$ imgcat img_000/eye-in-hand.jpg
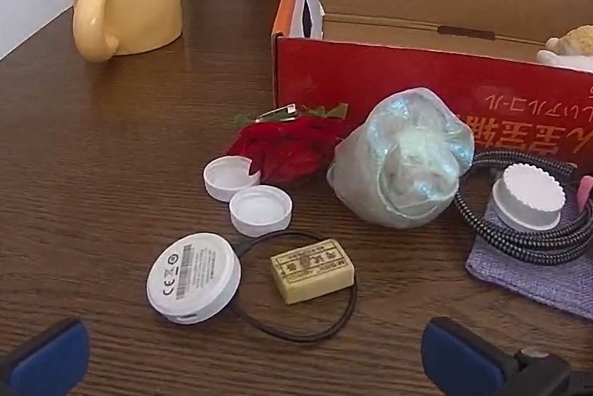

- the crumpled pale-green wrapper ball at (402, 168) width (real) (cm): 6.6
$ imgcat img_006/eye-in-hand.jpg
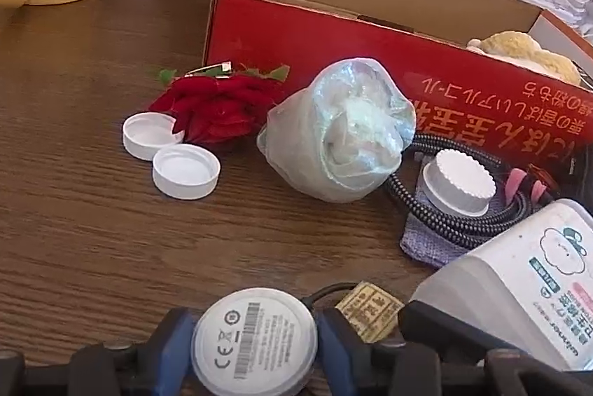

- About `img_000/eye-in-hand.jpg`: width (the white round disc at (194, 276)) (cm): 4.1
